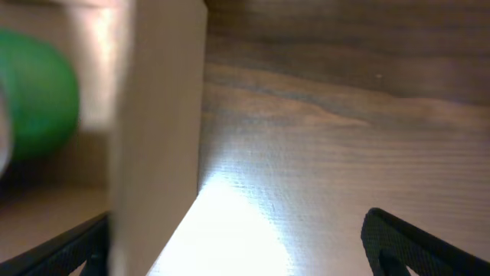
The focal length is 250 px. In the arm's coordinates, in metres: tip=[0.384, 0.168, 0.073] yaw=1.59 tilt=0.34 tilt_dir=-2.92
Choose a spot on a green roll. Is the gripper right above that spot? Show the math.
Green roll: at (38, 77)
Spot straight below the gripper: (251, 175)
Offset right in the picture ~ -0.125 m
Offset up in the picture ~ 0.064 m
Picture right, in the arm's axes = (cos(yaw), sin(yaw)) = (cos(1.59), sin(1.59)) = (-0.019, 1.000)
Picture up, in the arm's axes = (-sin(yaw), cos(yaw)) = (-1.000, -0.019)
Move = offset right * picture right + offset up * picture up = -0.125 * (-0.019, 1.000) + 0.064 * (-1.000, -0.019) = (-0.062, -0.126) m
New position = tip + move = (0.384, 0.168) + (-0.062, -0.126) = (0.322, 0.042) m
Distance to move = sqrt((-0.062)**2 + (-0.126)**2) = 0.140 m
Lined up (within 0.02 m)? 0.140 >= 0.02, so no
